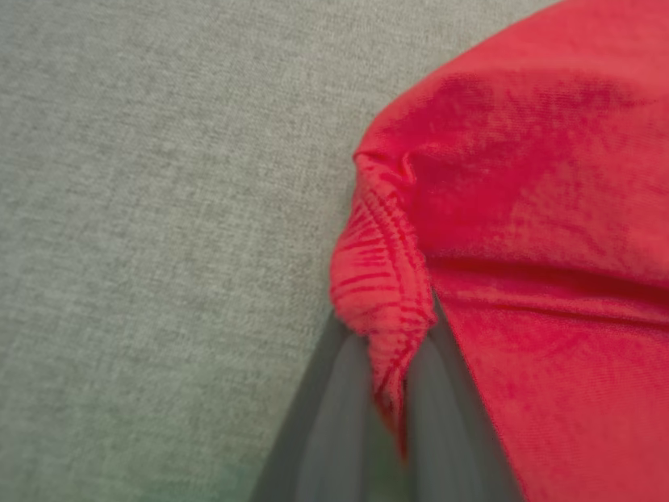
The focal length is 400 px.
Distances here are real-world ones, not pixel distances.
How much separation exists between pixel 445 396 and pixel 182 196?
0.265ft

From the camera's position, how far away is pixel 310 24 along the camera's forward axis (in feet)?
0.459

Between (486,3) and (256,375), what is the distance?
17.7 cm

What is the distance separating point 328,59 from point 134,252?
0.288 ft

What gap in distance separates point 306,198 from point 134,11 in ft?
0.308

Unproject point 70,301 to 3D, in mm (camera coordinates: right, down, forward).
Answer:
(-59, 11, 94)

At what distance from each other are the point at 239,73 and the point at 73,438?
0.106 metres

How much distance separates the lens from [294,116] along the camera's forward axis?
120 mm

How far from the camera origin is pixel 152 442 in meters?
0.086

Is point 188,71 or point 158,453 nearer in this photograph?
point 158,453

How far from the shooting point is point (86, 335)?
92 mm

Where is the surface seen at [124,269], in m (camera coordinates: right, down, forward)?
(-0.049, 0.004, 0.097)

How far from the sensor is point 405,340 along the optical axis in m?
0.074

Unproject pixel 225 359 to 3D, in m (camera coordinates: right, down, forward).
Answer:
(-0.024, 0.024, 0.092)

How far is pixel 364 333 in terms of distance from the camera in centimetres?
7.7

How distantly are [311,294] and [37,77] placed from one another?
104mm

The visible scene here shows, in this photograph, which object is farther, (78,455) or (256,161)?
(256,161)

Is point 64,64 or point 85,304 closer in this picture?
point 85,304

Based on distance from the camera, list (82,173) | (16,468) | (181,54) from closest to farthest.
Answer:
(16,468) < (82,173) < (181,54)

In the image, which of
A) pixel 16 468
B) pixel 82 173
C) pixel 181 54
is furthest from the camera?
pixel 181 54

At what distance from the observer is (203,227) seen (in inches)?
4.07

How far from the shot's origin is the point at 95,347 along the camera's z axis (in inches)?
3.58

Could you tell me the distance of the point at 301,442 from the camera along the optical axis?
0.193ft
